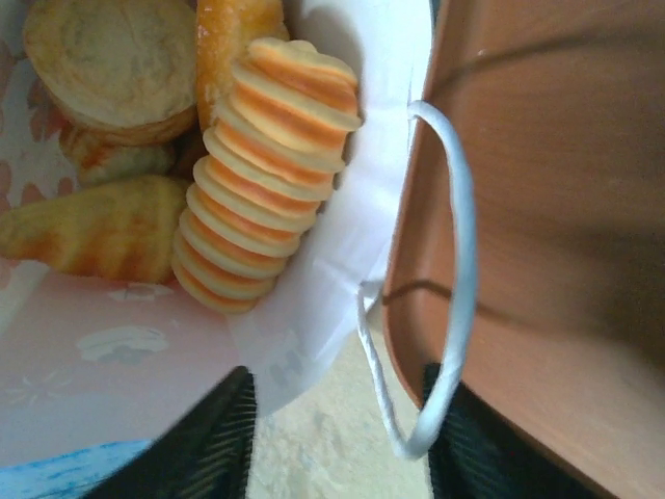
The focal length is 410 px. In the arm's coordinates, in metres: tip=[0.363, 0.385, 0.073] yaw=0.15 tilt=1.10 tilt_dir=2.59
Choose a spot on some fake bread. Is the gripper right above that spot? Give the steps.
Fake bread: at (261, 208)
Spot straight below the gripper: (489, 364)
Error right in the picture ≈ -0.092 m
Error up in the picture ≈ 0.063 m
Picture right, in the arm's axes = (cos(yaw), sin(yaw)) = (cos(0.15), sin(0.15)) = (0.989, 0.149)
Picture up, in the arm's axes = (-sin(yaw), cos(yaw)) = (-0.149, 0.989)
Move = error right · picture right + error up · picture up = -0.092 · (0.989, 0.149) + 0.063 · (-0.149, 0.989) = (-0.100, 0.049) m
New position = tip + move = (0.363, 0.385) + (-0.100, 0.049) = (0.263, 0.434) m
Length of the move = √((-0.100)² + 0.049²) = 0.111 m
Lined up (within 0.02 m)? 0.111 ≥ 0.02, so no
